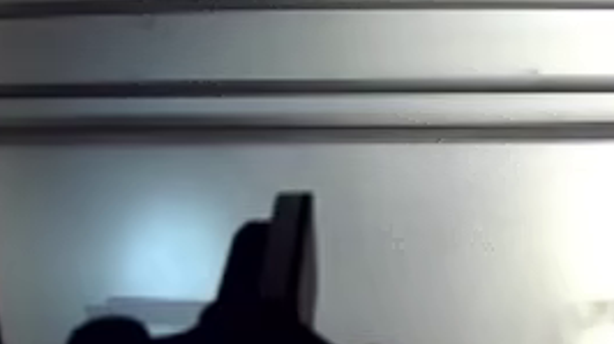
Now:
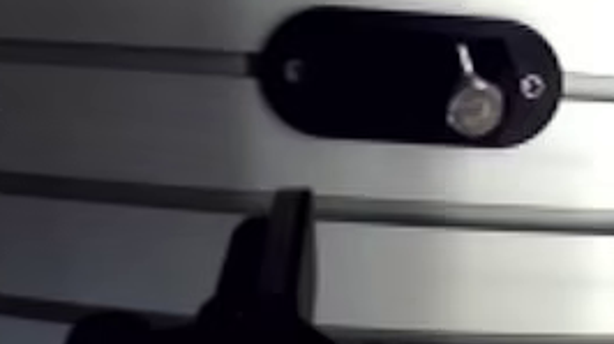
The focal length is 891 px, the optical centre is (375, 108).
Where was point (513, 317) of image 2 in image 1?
out of view
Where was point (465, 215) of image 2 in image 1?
out of view
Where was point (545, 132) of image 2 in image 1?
out of view
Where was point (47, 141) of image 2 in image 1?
out of view
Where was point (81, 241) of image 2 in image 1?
out of view
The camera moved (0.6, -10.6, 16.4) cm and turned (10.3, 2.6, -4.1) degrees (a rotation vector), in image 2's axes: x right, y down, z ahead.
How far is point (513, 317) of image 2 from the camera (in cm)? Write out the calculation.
Same point in image 1: out of view, so can't triangulate
Depth ~ 32.5 cm
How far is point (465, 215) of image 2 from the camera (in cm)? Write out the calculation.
Same point in image 1: out of view, so can't triangulate
Depth ~ 32.6 cm
